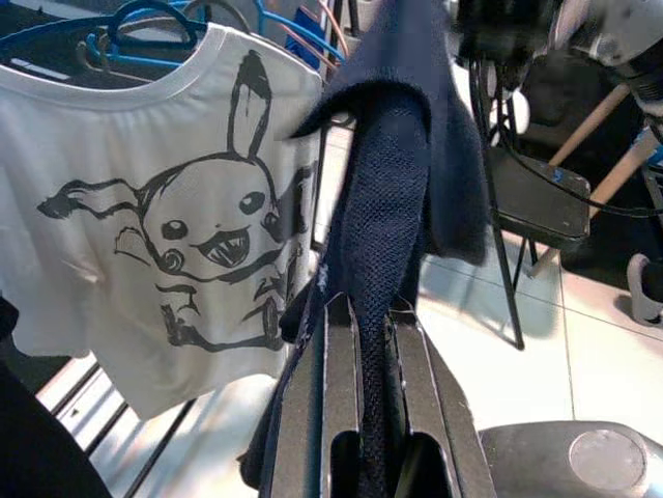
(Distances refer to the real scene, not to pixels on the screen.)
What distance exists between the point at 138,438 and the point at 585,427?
841 mm

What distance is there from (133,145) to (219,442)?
709mm

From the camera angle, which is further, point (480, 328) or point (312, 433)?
point (480, 328)

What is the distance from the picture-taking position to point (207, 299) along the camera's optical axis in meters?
0.594

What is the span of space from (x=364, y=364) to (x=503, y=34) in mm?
245

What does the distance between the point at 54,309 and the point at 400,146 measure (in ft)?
1.912

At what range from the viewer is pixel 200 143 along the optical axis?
0.468m

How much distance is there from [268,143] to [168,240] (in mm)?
177

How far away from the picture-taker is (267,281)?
0.585m

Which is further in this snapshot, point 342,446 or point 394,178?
point 394,178

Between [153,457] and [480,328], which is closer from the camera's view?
[153,457]

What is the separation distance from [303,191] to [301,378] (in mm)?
463

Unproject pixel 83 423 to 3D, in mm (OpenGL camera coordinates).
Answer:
(-508, -366, -869)

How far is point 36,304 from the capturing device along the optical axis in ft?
1.728

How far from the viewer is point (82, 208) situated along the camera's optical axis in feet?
1.560

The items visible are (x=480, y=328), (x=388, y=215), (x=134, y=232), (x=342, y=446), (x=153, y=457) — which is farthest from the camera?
(x=480, y=328)

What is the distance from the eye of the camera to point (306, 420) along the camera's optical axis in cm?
6.9

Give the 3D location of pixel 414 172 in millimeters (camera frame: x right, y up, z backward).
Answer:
(21, 19, -106)

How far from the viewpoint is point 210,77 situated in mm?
427

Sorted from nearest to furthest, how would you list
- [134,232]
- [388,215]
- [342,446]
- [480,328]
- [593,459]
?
[342,446] → [388,215] → [593,459] → [134,232] → [480,328]

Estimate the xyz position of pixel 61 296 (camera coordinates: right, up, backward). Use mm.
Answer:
(-344, -64, -541)

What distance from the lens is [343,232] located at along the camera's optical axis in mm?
106

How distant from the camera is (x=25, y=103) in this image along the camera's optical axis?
0.399m
